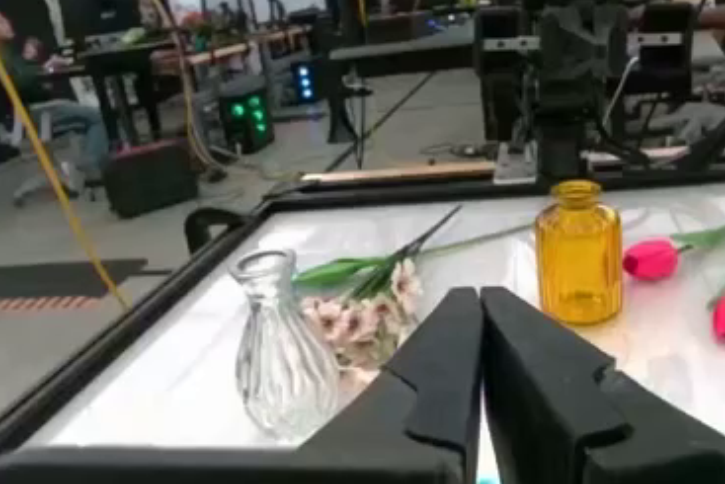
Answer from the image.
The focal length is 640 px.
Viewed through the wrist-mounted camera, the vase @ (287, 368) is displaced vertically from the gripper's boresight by 14.5 centimetres down.
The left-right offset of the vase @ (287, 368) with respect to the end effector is 8.5 centimetres left.
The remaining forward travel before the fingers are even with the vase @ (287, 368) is 20.7 centimetres.
